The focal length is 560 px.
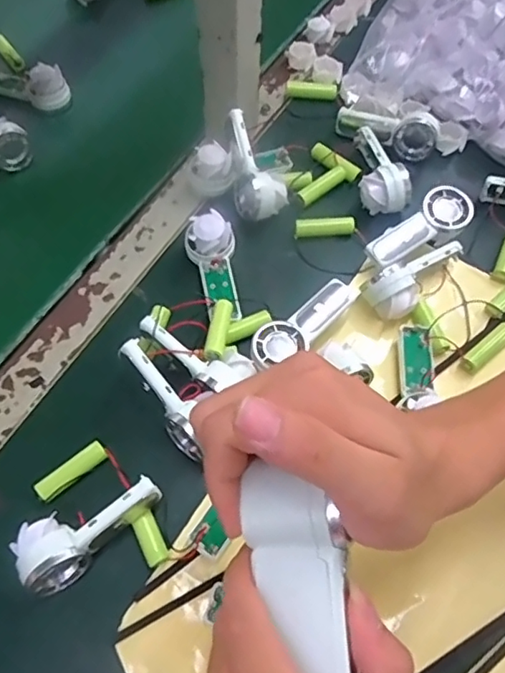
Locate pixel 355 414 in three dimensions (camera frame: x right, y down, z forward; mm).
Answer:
(40, 31, 219)

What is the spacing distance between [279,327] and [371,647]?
229 mm

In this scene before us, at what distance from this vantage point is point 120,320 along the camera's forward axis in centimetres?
44.5

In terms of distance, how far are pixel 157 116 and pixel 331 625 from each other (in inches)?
22.76

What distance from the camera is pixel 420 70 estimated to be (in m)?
0.513

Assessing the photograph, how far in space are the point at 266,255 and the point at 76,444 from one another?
211 millimetres

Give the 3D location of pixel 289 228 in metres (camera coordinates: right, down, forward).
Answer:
(0.031, -0.092, 0.480)

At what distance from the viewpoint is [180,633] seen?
350mm

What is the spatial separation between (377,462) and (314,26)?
537 mm

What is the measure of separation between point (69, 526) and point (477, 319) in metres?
0.338

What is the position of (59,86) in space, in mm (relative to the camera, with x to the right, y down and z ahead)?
(-188, -244, 555)

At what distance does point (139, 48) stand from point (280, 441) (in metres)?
0.565

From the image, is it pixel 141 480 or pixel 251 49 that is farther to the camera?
pixel 251 49

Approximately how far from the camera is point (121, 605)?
1.136 feet

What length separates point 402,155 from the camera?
528 mm

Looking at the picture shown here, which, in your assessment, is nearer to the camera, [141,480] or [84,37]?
[141,480]

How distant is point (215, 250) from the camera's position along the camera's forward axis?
0.450 metres

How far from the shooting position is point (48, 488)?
14.48 inches

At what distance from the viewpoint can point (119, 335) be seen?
1.442ft

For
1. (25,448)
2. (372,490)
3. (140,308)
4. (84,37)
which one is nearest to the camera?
(372,490)

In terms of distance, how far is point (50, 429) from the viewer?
0.405 m

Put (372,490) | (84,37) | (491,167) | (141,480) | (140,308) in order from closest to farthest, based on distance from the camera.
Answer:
1. (372,490)
2. (141,480)
3. (140,308)
4. (491,167)
5. (84,37)

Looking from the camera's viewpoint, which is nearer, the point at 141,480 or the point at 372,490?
the point at 372,490
